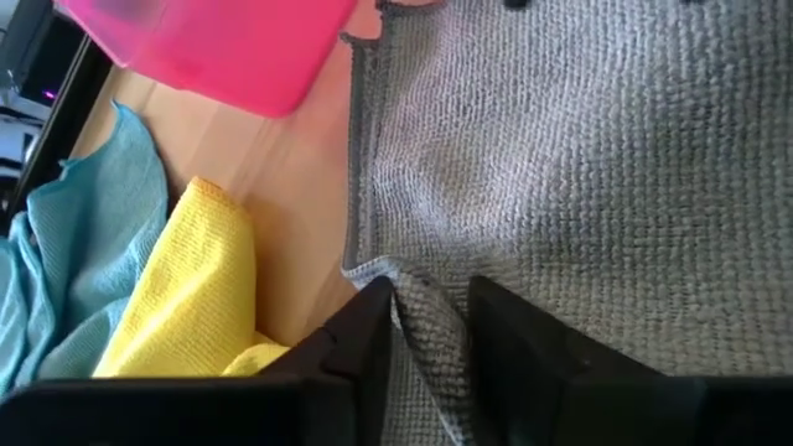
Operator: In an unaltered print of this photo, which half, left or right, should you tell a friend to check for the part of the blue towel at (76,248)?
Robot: left
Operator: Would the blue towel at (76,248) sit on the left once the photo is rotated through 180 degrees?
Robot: no
